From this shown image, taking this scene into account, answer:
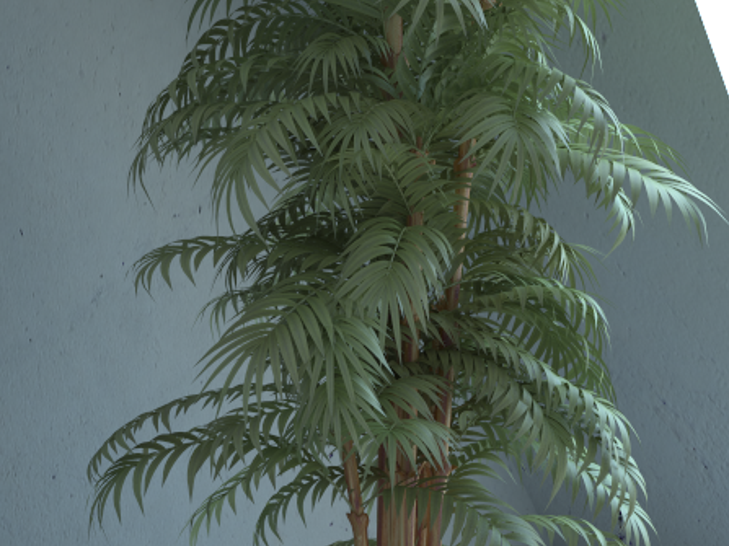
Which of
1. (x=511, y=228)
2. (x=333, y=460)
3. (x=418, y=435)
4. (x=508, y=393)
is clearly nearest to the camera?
(x=418, y=435)

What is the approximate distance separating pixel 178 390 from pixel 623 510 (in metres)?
1.37

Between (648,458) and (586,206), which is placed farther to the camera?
(648,458)

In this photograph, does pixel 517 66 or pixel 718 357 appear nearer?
pixel 517 66

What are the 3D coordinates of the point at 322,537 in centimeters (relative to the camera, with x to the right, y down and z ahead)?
(-10, 66, 363)

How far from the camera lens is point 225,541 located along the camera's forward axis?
342 cm

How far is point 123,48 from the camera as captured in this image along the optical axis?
322cm

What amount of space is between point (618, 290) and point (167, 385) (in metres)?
1.08

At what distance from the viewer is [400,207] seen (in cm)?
226

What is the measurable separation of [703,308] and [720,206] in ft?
1.03

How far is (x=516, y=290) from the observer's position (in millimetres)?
2268

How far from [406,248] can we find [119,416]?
1341 mm

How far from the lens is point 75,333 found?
314cm

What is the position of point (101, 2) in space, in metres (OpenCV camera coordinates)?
(-0.57, -0.59, 3.18)

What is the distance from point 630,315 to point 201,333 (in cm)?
102

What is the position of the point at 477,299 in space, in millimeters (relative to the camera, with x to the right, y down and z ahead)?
(179, 41, 2288)

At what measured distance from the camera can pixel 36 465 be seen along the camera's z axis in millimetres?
3080

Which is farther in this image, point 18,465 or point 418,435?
point 18,465

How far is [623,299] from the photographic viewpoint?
11.3ft

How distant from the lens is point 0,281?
3.02m

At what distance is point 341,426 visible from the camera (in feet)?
6.84

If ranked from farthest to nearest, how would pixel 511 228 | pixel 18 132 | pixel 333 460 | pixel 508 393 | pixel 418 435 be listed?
pixel 333 460 → pixel 18 132 → pixel 511 228 → pixel 508 393 → pixel 418 435

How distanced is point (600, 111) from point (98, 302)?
1547mm
